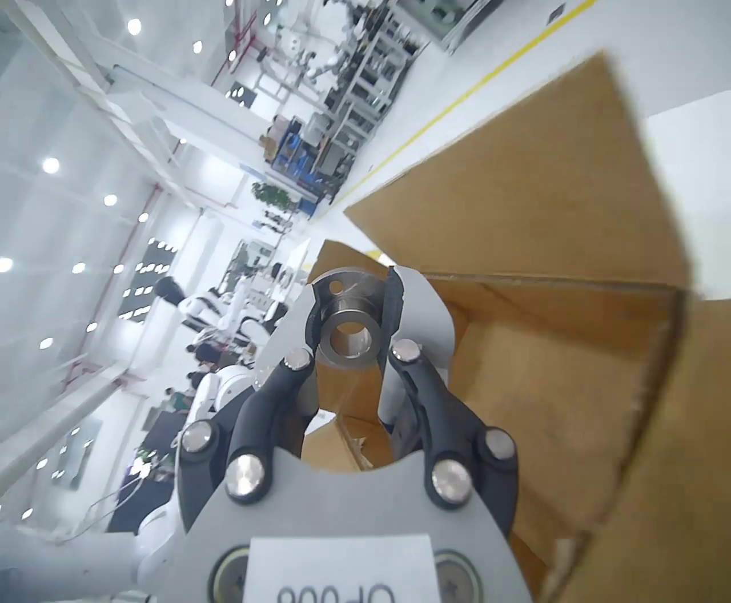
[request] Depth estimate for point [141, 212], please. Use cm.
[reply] 689.8 cm
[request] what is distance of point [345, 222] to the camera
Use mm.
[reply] 4164 mm
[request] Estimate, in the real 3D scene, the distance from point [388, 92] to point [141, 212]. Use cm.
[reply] 663.4 cm
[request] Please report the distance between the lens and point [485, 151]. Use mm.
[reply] 140 mm
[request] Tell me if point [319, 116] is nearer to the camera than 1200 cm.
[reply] Yes
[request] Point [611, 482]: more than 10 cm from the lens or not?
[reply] Yes
